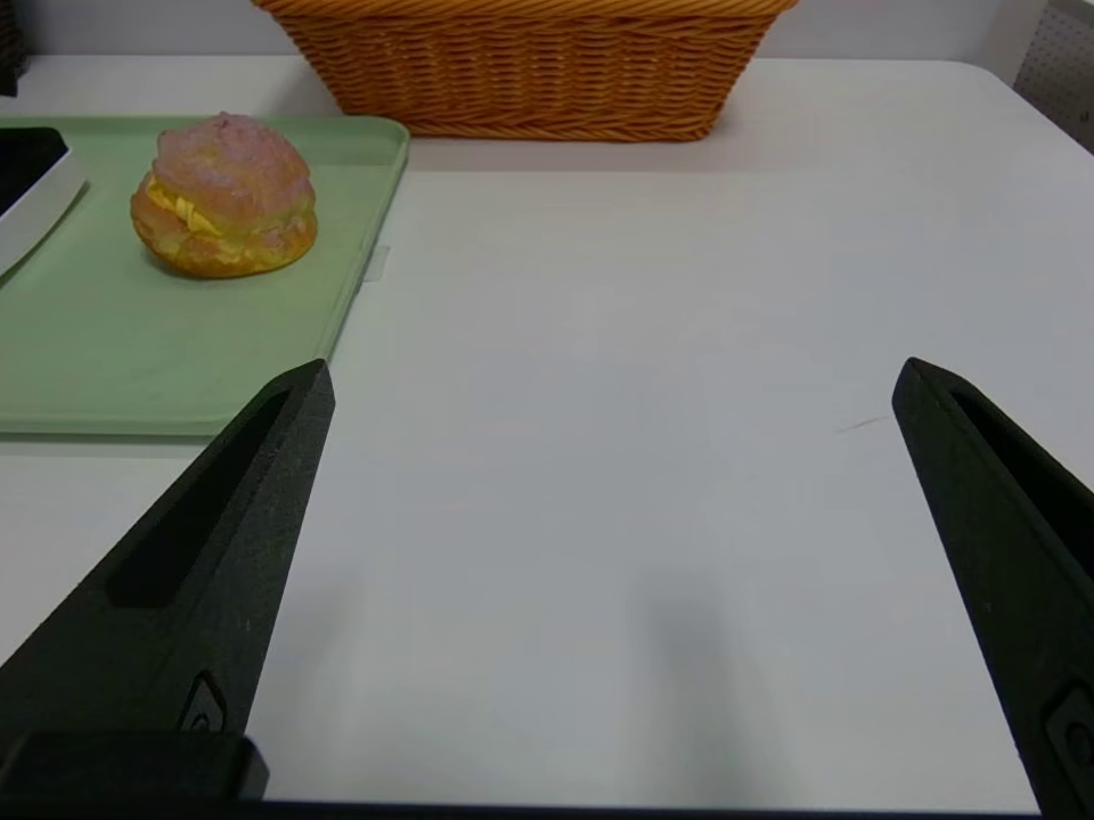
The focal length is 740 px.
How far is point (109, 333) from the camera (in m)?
0.31
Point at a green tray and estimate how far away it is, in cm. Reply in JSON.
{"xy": [98, 345], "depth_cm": 30.0}
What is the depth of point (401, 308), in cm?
32.3
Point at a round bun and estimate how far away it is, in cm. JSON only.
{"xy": [225, 220], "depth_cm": 31.6}
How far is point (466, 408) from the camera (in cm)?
27.5
